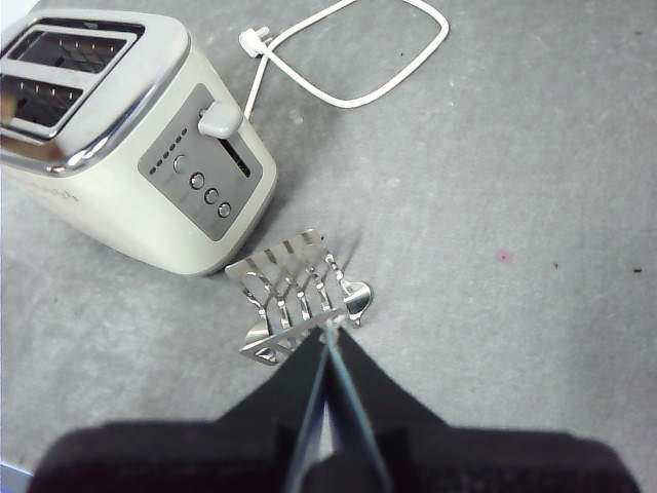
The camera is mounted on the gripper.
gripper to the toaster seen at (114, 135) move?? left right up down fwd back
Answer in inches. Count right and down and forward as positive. -5.6, -1.2, 7.5
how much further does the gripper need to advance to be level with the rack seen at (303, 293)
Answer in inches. 9.8
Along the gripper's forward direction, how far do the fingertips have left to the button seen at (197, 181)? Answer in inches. 9.5
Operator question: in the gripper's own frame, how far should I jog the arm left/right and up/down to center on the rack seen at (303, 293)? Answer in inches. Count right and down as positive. -1.1, 4.5
